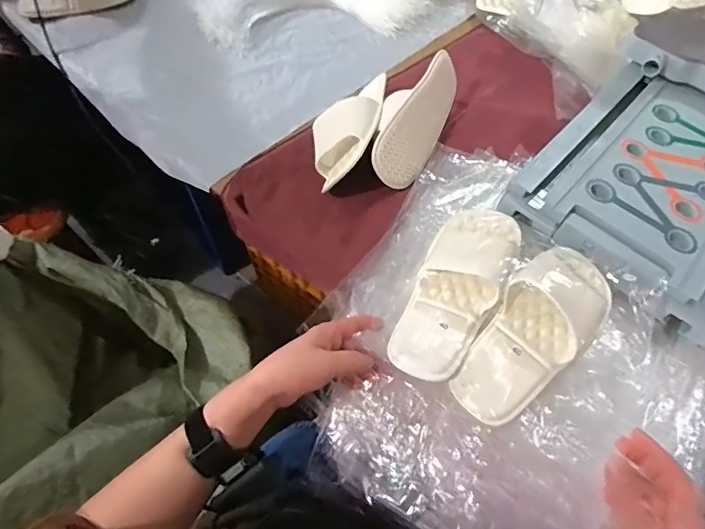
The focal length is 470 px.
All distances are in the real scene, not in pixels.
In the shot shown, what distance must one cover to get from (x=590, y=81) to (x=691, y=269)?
0.446 meters

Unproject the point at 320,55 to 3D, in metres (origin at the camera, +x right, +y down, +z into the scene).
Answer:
(-0.062, -0.409, 0.915)

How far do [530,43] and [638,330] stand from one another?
62.0 cm

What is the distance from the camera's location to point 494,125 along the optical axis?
77.4 centimetres

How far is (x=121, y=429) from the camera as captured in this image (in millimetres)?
654

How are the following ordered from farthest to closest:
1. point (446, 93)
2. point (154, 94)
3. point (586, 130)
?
point (154, 94) > point (446, 93) > point (586, 130)

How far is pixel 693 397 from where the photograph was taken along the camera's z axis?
47.5 centimetres

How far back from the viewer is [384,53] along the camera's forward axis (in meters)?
0.916

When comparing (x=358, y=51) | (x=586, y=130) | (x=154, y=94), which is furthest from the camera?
(x=358, y=51)

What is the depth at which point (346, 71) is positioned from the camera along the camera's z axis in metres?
0.895

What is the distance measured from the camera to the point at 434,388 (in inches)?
19.00

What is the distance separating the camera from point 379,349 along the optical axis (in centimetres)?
52.9

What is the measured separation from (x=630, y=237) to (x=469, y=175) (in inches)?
8.94

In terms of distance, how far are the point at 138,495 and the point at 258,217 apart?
16.19 inches

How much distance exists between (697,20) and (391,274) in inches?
27.55

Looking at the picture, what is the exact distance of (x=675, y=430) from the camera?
0.452m

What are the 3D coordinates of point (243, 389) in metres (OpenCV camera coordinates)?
(-0.100, 0.115, 0.434)

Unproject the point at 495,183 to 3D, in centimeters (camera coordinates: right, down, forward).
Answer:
(20.8, -11.7, 66.6)

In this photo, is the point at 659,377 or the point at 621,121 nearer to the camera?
the point at 659,377

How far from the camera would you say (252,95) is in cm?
80.1

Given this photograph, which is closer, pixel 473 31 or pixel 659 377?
pixel 659 377

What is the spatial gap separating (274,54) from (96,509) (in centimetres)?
80.0

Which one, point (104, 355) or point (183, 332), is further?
point (104, 355)
